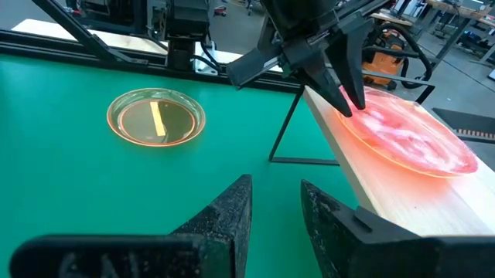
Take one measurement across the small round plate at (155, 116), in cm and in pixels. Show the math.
True size ≈ 15.6 cm
Edge pixels: (107, 117), (205, 117)
Size in the image = 205 - 107 = 98 px
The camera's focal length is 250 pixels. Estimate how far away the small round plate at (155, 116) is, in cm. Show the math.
Distance from the camera = focal length × true size / size in the image = 250 × 15.6 / 98 = 39.8 cm
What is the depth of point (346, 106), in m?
0.247
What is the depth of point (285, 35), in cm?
22.6
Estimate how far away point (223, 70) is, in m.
0.588
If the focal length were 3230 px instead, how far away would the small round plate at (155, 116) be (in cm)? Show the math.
Distance from the camera = focal length × true size / size in the image = 3230 × 15.6 / 98 = 514.2 cm
